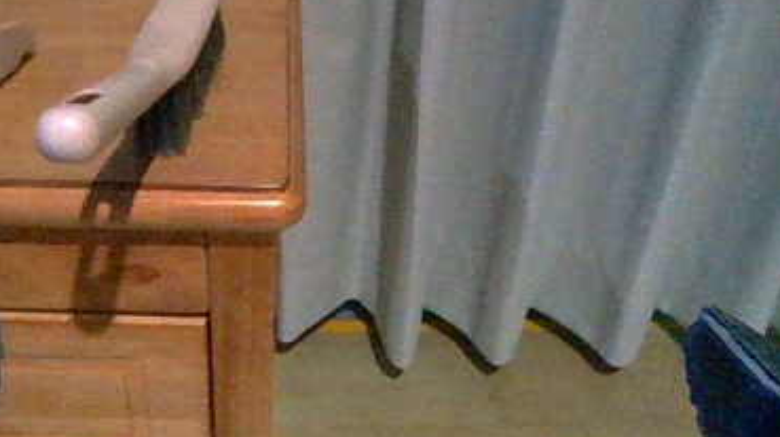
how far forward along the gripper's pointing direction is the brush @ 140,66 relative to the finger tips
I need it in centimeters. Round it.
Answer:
30 centimeters.
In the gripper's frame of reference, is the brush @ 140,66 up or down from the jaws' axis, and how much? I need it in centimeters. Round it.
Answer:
Down 10 centimeters.
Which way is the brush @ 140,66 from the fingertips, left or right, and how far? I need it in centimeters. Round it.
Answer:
Left 7 centimeters.
